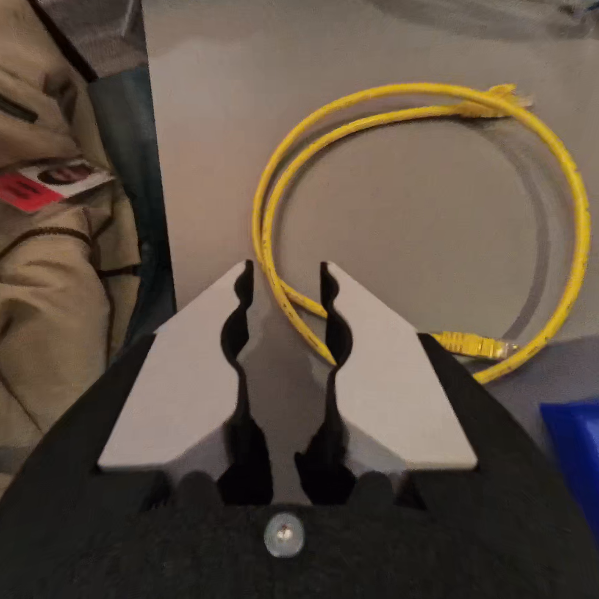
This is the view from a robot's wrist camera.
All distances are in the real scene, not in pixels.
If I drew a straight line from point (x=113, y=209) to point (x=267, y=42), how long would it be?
Approx. 0.199 m.
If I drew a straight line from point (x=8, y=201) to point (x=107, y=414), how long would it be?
Approx. 0.283 m.
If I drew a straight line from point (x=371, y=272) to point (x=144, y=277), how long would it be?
Approx. 0.219 m.
